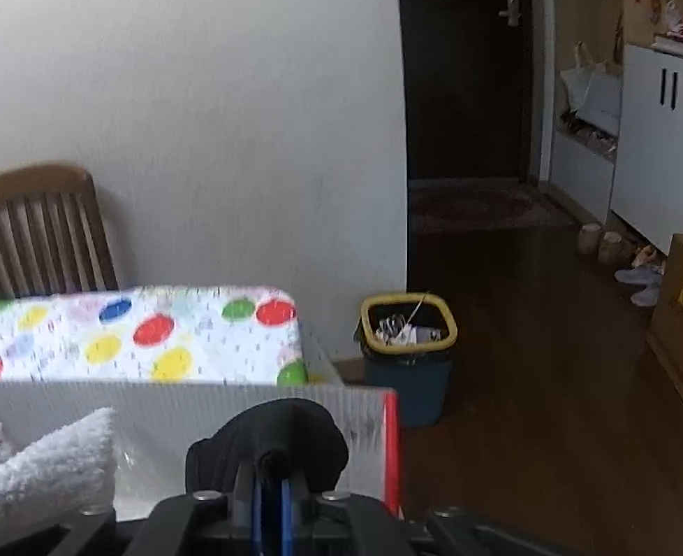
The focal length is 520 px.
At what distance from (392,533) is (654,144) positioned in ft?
7.294

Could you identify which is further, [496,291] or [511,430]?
[496,291]

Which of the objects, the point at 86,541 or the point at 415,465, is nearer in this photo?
the point at 86,541

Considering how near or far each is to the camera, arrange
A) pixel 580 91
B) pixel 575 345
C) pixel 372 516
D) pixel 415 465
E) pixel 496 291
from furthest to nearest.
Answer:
pixel 580 91 → pixel 496 291 → pixel 575 345 → pixel 415 465 → pixel 372 516

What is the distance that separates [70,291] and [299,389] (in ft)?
3.907

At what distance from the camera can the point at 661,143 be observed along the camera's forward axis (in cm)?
174.7

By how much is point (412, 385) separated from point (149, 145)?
868mm

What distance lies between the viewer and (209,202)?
4.056 ft

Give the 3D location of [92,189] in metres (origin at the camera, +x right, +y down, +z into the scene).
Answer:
(-0.548, -0.212, 1.064)

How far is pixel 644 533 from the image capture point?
3.262 ft

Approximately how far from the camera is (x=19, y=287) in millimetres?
1235

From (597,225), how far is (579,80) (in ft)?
2.681

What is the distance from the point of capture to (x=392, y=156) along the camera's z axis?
124.0 cm

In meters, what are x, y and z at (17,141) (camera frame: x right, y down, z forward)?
(-0.781, -0.367, 1.078)

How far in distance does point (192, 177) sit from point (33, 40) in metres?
0.529

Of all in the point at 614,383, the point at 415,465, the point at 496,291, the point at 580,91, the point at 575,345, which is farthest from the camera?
the point at 580,91

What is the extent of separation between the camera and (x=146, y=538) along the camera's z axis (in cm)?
7.0

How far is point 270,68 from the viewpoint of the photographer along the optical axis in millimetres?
1103

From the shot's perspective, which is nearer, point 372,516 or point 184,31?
point 372,516

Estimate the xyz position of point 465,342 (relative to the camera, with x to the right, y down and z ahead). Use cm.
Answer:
(41.2, 20.3, 168.1)

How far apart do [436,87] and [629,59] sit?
1.084m

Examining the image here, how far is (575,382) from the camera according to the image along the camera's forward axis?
1.486 meters

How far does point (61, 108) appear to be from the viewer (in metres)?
1.065
